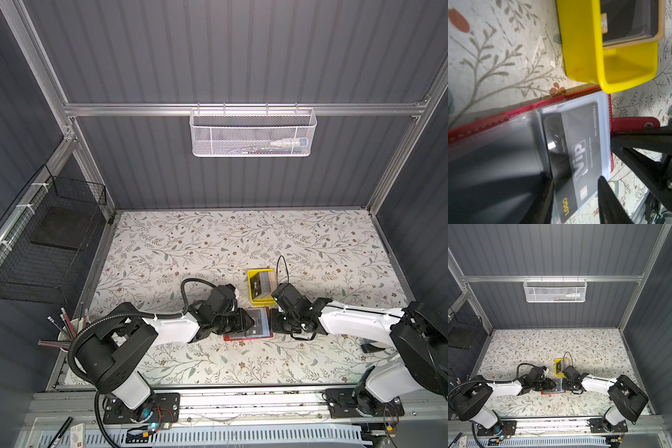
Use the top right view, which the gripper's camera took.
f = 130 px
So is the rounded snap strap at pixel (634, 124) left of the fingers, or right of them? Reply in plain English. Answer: To grasp the rounded snap strap at pixel (634, 124), the jaws have to slide right.
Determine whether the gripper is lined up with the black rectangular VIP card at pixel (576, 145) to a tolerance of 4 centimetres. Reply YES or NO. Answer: YES
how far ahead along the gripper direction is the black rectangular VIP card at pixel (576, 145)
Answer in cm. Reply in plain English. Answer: The forward distance from the fingertips along the gripper's pointing direction to the black rectangular VIP card at pixel (576, 145) is 2 centimetres.
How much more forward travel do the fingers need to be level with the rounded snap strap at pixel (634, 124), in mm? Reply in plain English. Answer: Moving straight along its axis, the tool tip reaches the level of the rounded snap strap at pixel (634, 124) after 61 millimetres.
